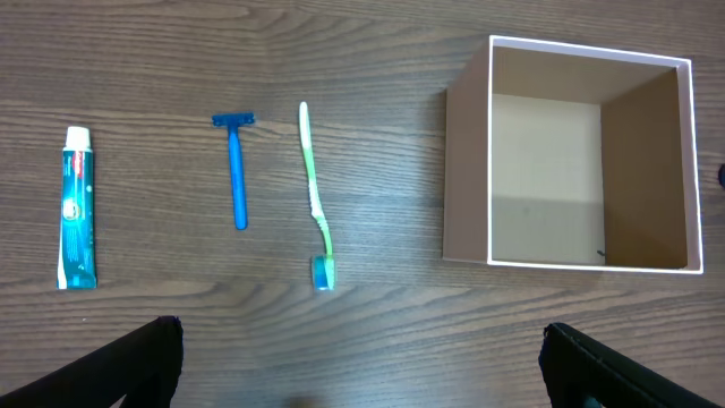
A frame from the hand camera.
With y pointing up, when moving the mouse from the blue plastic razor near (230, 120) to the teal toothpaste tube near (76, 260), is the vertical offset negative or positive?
negative
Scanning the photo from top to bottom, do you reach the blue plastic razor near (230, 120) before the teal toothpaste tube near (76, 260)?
yes
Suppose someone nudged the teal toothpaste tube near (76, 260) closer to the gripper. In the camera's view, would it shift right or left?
right
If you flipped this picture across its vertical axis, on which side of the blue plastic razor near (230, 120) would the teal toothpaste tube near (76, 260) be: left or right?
right
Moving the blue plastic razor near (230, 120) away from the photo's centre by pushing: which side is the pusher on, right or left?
right
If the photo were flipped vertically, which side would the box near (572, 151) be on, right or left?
right
